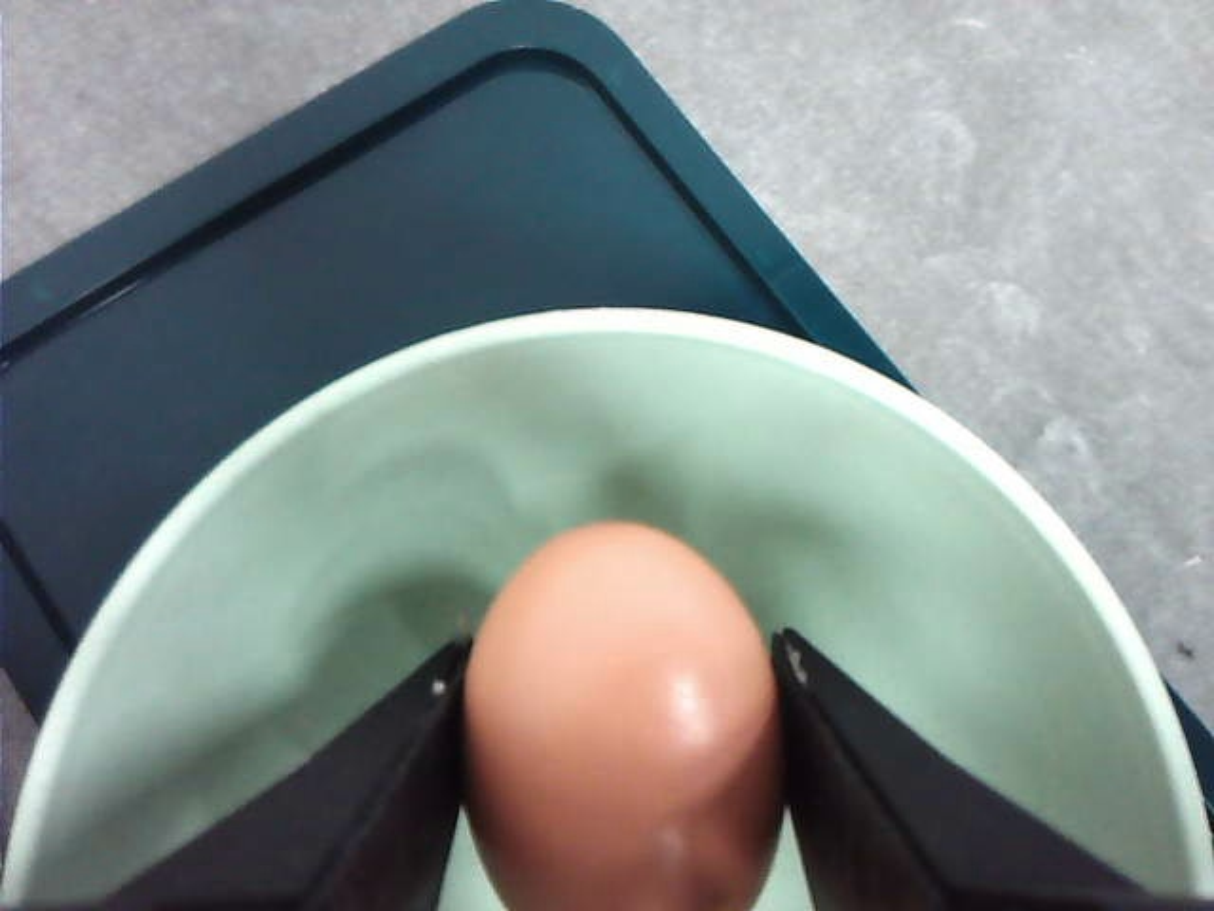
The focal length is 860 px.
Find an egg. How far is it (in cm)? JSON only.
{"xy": [621, 716], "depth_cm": 9.7}
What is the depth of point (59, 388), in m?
0.163
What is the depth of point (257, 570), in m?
0.114
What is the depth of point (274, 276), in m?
0.171
